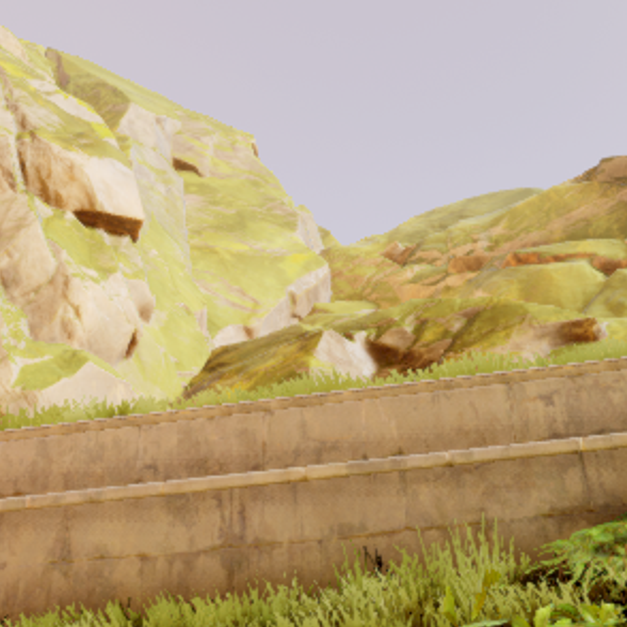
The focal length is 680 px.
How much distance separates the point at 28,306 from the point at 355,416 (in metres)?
6.60

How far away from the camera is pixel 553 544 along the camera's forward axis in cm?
434

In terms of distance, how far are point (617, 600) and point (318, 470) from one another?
2.22 meters

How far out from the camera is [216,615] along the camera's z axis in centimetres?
505

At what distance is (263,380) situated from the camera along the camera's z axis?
32.2 feet

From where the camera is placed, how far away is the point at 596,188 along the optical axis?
16.8 m

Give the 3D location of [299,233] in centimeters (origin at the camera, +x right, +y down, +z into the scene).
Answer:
(-27, -221, 1817)

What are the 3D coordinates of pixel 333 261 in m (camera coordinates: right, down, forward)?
(0.66, -1.55, 18.99)

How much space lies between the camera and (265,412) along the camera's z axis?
5.58m

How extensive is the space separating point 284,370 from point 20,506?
4.36m

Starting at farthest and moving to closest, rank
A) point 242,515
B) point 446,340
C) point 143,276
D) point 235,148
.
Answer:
point 235,148 → point 143,276 → point 446,340 → point 242,515

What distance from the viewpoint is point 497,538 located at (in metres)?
4.84

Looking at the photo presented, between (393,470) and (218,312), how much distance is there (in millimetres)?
10070

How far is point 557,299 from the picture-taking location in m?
12.3

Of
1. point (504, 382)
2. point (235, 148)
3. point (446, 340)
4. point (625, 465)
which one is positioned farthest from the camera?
point (235, 148)

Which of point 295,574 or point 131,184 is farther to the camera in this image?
point 131,184

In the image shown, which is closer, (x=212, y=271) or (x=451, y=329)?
(x=451, y=329)

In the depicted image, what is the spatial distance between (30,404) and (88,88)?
470 inches

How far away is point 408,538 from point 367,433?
775 millimetres

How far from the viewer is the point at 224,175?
19.3m

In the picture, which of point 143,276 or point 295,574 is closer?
point 295,574

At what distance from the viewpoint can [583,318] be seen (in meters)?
8.78

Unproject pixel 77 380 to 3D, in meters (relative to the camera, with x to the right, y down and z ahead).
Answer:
(-2.93, 0.77, 9.50)
